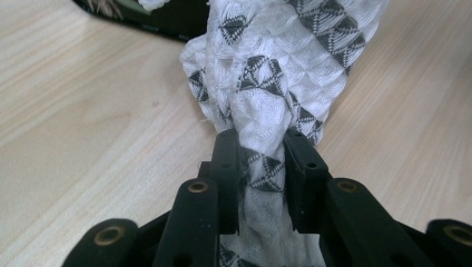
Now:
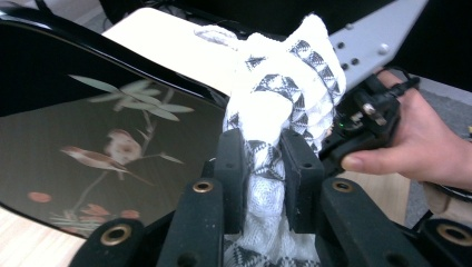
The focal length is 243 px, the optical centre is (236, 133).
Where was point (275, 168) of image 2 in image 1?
moved
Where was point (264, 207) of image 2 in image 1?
moved
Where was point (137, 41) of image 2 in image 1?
out of view
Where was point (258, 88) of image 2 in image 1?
moved
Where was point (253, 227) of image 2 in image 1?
moved
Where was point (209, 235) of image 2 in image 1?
on the gripper
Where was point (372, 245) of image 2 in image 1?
on the gripper
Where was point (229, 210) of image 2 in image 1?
on the gripper
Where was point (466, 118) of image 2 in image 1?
out of view
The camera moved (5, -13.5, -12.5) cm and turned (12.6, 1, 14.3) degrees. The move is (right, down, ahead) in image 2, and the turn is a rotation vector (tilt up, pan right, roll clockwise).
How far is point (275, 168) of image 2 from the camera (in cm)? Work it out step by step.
Same point in image 1: it moved, so can't triangulate
Estimated depth ≈ 8.4 cm
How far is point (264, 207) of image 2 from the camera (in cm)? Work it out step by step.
Same point in image 1: it moved, so can't triangulate
Estimated depth ≈ 8.1 cm
